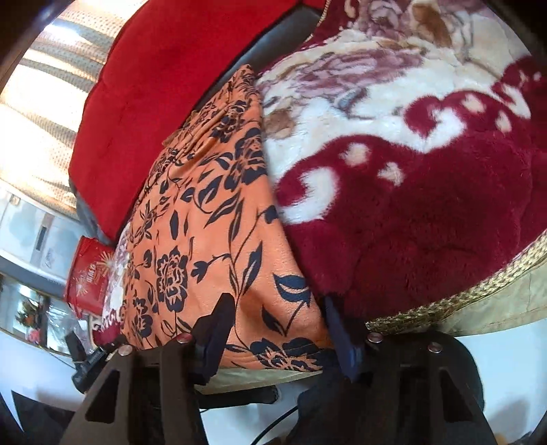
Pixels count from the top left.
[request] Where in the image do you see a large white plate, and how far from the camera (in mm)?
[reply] Not in this picture.
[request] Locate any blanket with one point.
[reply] x=427, y=205
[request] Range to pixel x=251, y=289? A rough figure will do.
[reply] 113 mm.
